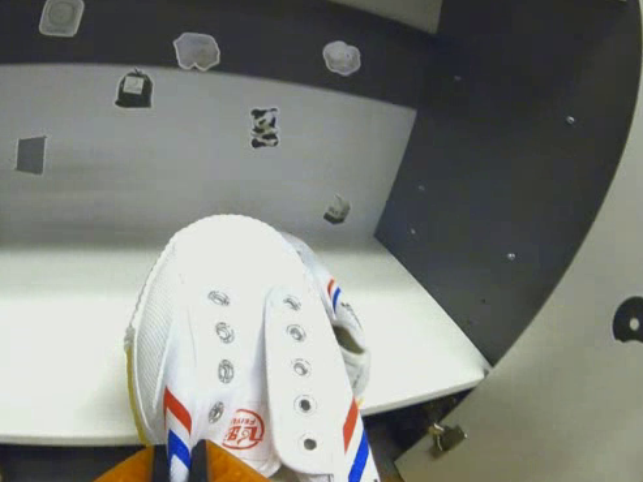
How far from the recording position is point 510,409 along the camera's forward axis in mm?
371

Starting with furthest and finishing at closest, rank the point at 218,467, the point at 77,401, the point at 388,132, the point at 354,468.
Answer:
the point at 388,132, the point at 77,401, the point at 354,468, the point at 218,467

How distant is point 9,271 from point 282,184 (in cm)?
33.3

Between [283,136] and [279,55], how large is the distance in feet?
0.351

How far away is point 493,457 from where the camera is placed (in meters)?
0.369

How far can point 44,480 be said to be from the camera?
29.2cm

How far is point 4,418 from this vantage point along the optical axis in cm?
18.6

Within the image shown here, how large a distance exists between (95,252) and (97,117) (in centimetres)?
16.5

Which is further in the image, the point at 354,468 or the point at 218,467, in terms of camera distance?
the point at 354,468

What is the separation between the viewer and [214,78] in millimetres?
394

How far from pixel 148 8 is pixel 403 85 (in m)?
0.317

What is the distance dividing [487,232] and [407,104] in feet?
0.677

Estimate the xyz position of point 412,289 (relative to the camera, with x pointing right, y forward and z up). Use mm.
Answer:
(115, 503, -65)

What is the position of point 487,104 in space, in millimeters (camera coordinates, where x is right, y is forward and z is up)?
(205, 438, 173)

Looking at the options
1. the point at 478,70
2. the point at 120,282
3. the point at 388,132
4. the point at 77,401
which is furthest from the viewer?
the point at 388,132

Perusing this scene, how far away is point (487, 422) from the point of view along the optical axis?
39.2cm

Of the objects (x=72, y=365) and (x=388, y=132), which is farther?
(x=388, y=132)

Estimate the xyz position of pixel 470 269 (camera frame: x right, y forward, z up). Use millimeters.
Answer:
(178, 470, -34)

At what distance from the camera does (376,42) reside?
0.445 meters

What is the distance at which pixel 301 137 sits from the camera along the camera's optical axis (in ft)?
1.578

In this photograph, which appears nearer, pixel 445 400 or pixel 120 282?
pixel 120 282

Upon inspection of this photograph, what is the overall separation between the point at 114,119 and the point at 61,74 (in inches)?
3.03

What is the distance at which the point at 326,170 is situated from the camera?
52.2 centimetres
